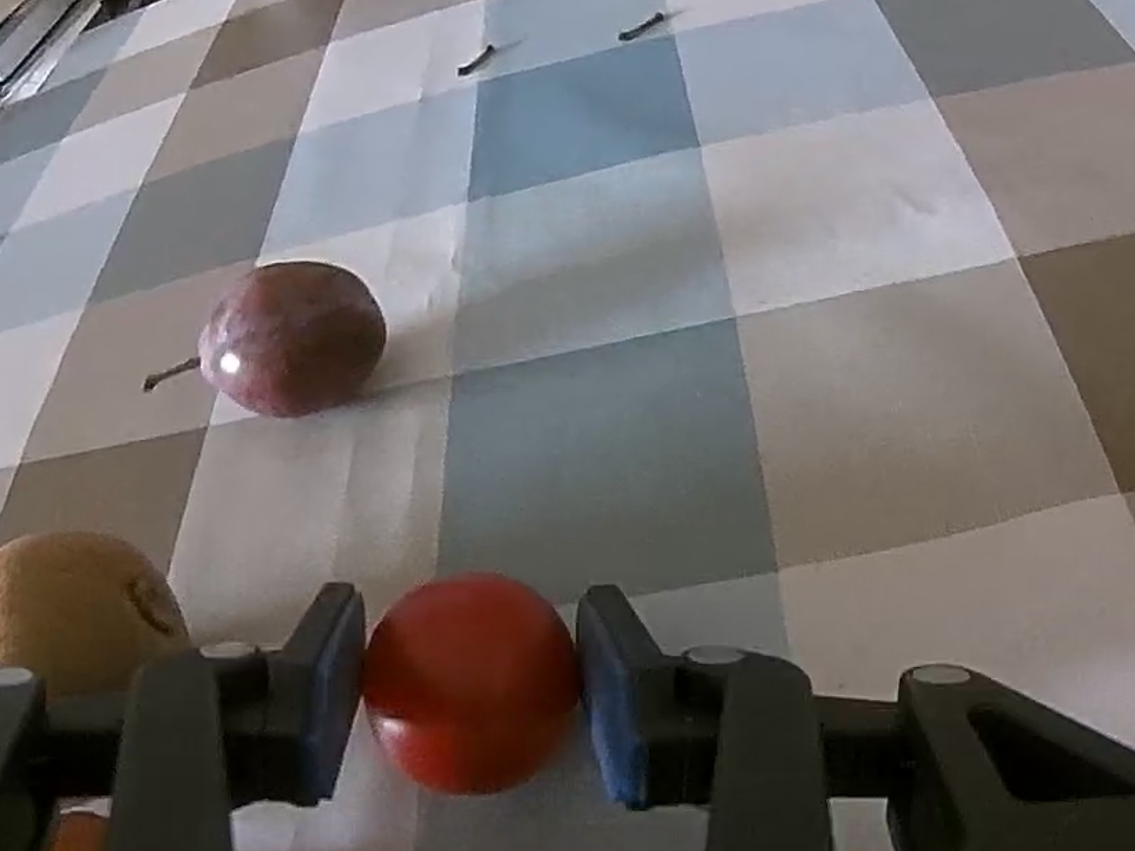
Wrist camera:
1. Without touching the camera, which way should the brown pear-shaped fruit at (298,332) be moved sideways so that it's centred horizontally in the frame?
right
2. Seen from the camera, does the brown pear-shaped fruit at (298,332) appear farther or closer than the red tomato at (467,663)?
farther
3. Considering only width, is the brown pear-shaped fruit at (298,332) too wide to pass between fingers opened to 0.8 in? Yes or no?
yes
4. quick one: in the image, would the red tomato at (467,663) go down or up to get to the brown pear-shaped fruit at (298,332)?
up
